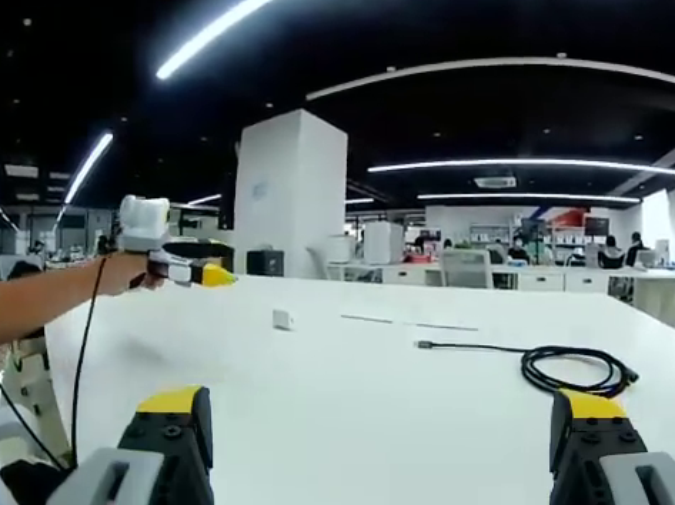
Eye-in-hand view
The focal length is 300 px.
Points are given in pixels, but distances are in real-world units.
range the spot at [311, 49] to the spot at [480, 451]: 303.3 cm
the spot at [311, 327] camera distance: 57.1 cm
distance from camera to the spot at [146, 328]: 50.2 cm
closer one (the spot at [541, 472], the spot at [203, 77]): the spot at [541, 472]
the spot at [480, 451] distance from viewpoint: 16.8 cm
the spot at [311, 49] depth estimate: 236.4 cm
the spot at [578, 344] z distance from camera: 34.8 cm
